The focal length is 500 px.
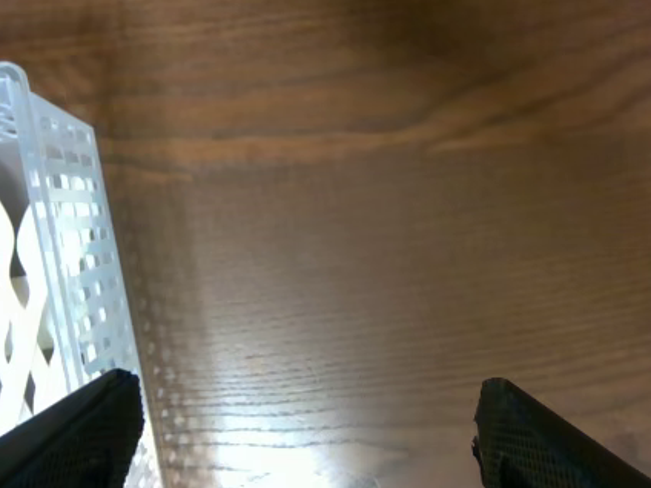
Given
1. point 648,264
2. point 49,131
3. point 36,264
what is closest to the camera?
point 49,131

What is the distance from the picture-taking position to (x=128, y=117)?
11.12 inches

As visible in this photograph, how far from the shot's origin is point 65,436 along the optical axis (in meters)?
0.071

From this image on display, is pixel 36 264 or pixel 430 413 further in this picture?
pixel 430 413

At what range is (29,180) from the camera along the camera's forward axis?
0.199m

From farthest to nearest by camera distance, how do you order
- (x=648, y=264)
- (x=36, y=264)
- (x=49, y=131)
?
1. (x=648, y=264)
2. (x=36, y=264)
3. (x=49, y=131)

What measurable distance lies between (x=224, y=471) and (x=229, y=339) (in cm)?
8.1

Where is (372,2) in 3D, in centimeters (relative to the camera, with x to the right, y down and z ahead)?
(2.7, -13.8, 28.1)

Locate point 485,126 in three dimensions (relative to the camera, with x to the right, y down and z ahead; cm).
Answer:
(9.2, -6.8, 28.9)

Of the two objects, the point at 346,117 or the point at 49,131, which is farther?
the point at 346,117

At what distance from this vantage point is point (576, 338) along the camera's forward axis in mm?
301

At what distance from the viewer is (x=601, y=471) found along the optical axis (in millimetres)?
63

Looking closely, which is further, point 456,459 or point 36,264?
point 456,459

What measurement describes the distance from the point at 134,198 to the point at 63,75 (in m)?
0.082

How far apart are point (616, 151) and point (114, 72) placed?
11.58 inches

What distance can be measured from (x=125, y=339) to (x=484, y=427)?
0.231 m

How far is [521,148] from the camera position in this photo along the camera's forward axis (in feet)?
0.953

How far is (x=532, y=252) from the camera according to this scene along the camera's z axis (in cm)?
29.6

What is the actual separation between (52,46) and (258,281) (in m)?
0.181

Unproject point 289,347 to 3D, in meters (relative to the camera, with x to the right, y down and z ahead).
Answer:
(-0.022, 0.061, 0.296)

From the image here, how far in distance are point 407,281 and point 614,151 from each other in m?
0.142

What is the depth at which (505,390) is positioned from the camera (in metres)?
0.087

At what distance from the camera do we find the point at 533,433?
0.245ft
